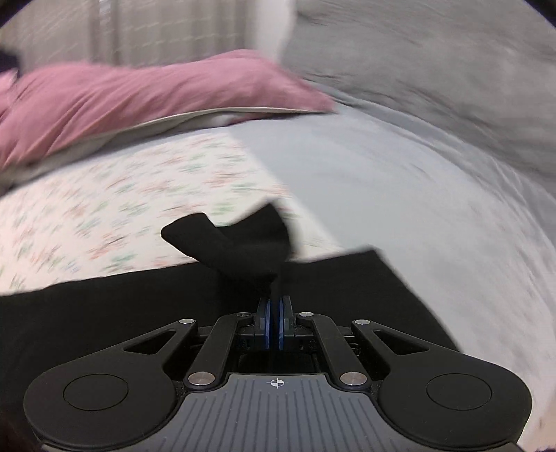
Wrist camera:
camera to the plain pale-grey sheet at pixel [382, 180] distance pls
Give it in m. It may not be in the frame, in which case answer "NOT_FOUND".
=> 0.427
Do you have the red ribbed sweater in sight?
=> no
